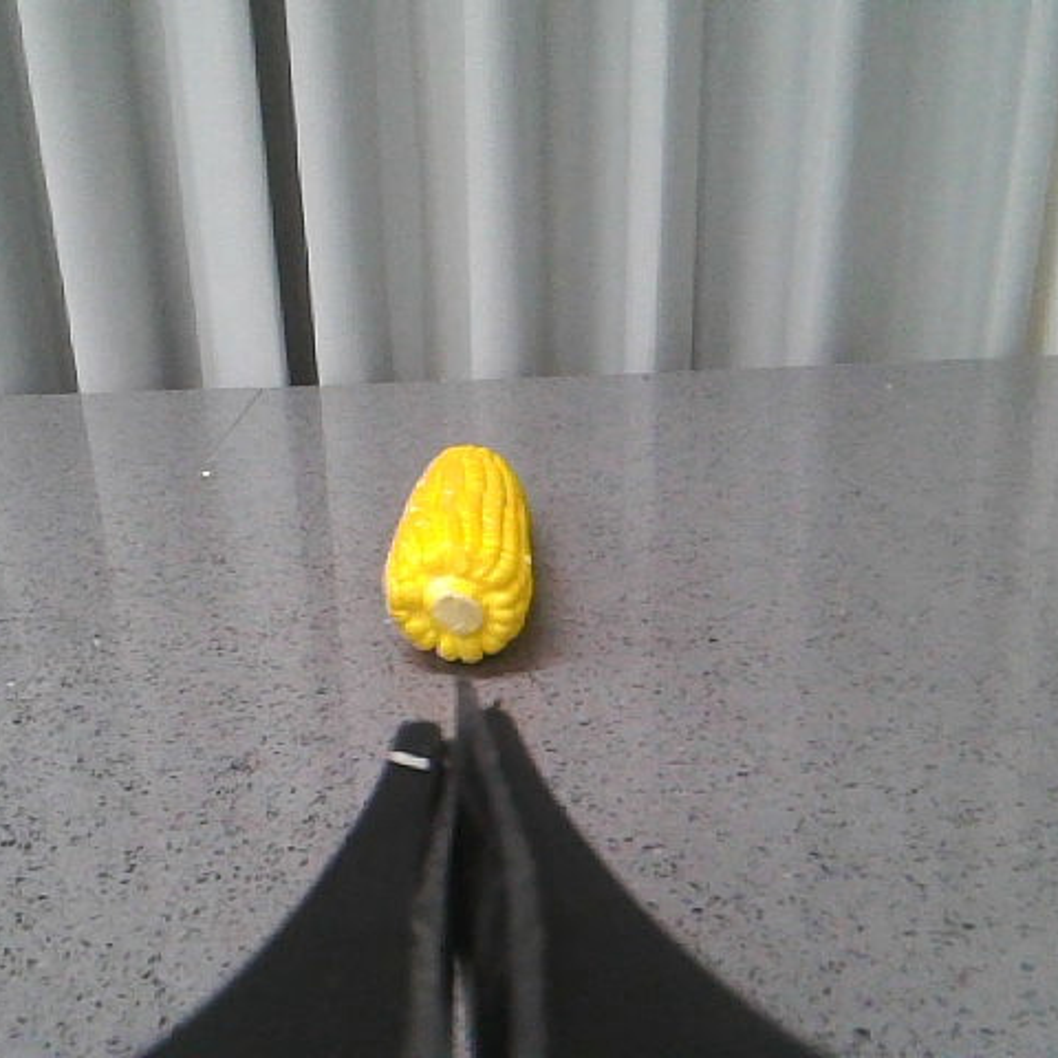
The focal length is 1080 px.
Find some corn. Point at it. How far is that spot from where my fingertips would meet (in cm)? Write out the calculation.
Where the fingertips would meet: at (468, 801), depth ~ 11.7 cm
Corn: at (463, 554), depth ~ 35.4 cm
Forward = object depth - fingertip depth = 35.4 - 11.7 = 23.7 cm
Right of the fingertips ~ 0.5 cm
Down from the fingertips ~ -1.5 cm
Distance = sqrt(forward**2 + right**2 + down**2) = sqrt(23.7**2 + 0.5**2 + (-1.5)**2) = 23.8 cm
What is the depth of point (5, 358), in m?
0.796
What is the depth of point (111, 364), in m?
0.794
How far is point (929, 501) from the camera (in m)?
0.499
